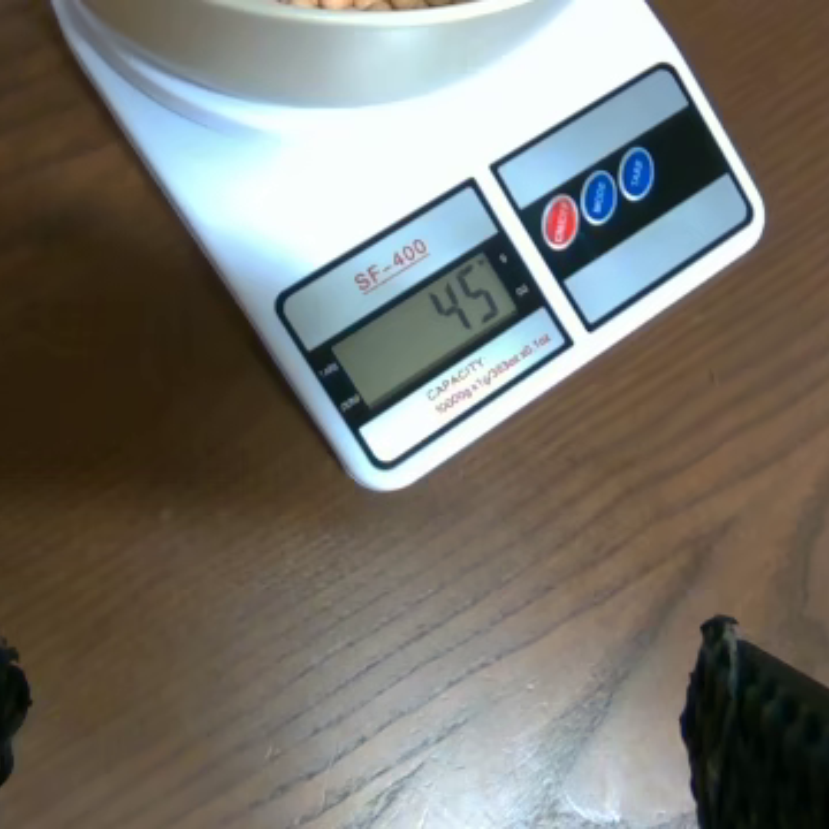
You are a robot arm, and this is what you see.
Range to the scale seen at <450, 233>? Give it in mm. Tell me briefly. From the lens, the scale seen at <450, 233> is about 207 mm away.
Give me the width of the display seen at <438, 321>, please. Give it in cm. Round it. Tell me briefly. The real-world width of the display seen at <438, 321> is close to 2 cm.
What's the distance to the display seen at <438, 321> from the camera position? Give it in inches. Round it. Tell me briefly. The display seen at <438, 321> lies at roughly 8 in from the camera.
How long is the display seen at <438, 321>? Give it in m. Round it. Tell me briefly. The maximum extent of the display seen at <438, 321> is roughly 0.05 m.
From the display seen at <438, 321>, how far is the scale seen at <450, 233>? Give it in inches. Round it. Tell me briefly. Straight-line distance, the display seen at <438, 321> to the scale seen at <450, 233>: 1 in.
